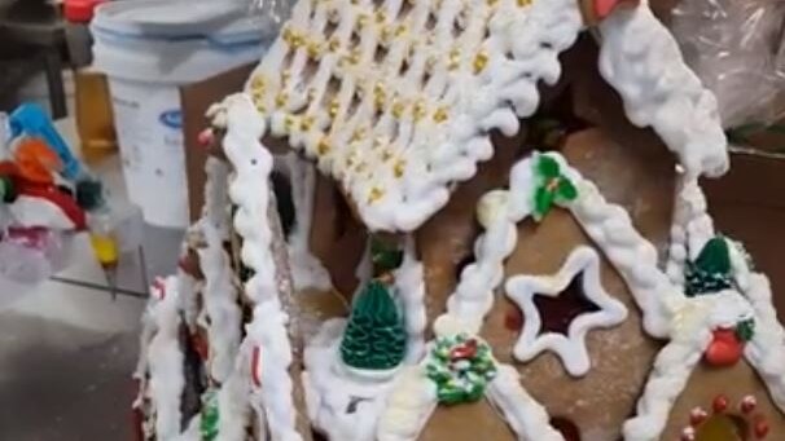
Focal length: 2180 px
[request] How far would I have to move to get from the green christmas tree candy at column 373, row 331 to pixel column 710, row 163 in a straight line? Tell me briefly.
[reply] Estimated: 0.26m.
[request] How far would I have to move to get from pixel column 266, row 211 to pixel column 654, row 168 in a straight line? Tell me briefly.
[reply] Estimated: 0.28m.
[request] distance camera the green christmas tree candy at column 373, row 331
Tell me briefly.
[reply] Looks like 1.48m.
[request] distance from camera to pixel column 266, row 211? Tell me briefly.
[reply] 1.54m from the camera.
